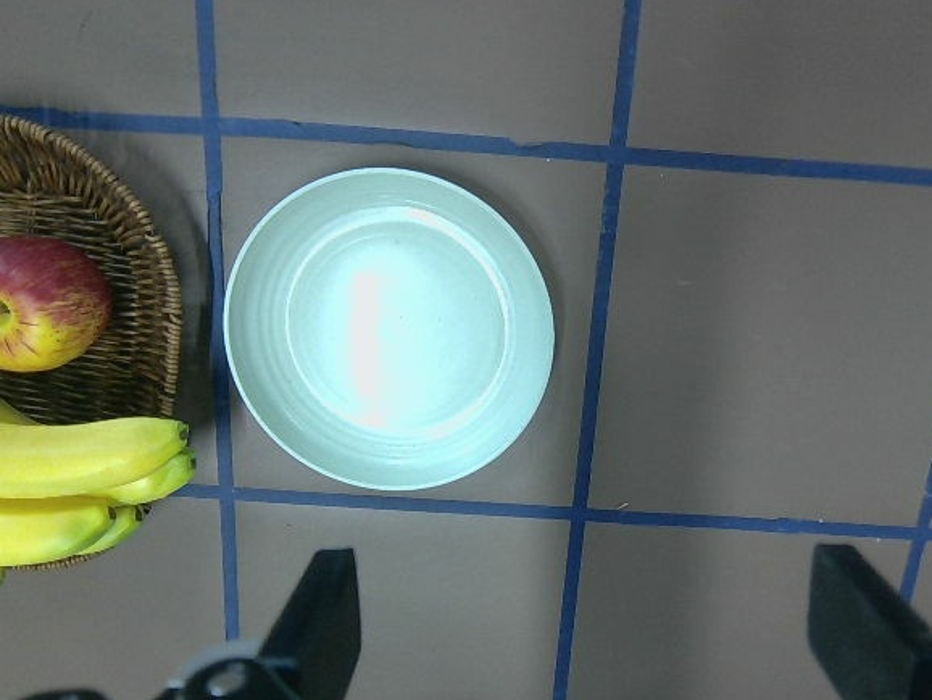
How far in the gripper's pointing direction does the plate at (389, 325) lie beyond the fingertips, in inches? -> About 12.4in, forward only.
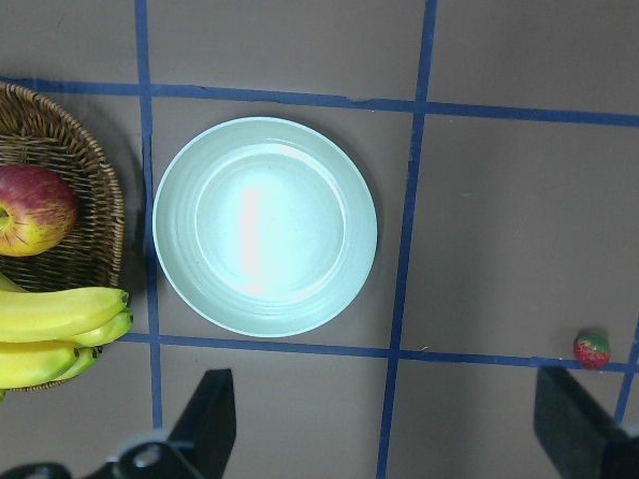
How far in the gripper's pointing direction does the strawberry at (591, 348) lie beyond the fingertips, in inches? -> About 11.8in, forward only.
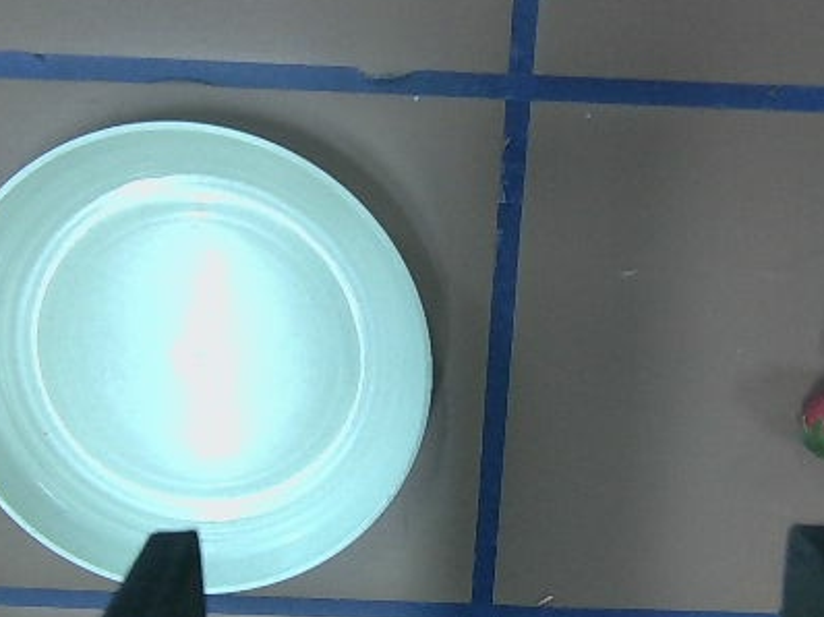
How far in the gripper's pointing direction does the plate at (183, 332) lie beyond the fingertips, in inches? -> About 9.5in, forward only.
